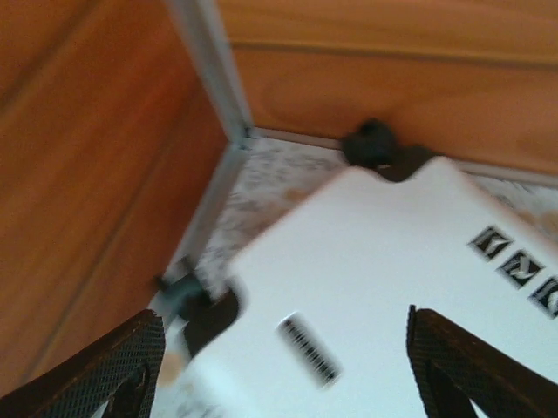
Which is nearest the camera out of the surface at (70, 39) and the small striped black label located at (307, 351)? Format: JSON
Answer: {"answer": "small striped black label located at (307, 351)"}
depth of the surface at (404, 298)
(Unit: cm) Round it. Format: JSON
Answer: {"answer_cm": 26}
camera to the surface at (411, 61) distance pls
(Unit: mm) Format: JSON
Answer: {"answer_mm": 460}
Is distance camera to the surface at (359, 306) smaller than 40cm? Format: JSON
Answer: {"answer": true}
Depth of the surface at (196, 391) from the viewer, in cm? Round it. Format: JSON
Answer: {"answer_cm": 46}
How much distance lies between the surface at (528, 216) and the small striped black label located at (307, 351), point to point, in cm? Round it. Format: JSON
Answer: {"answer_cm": 44}
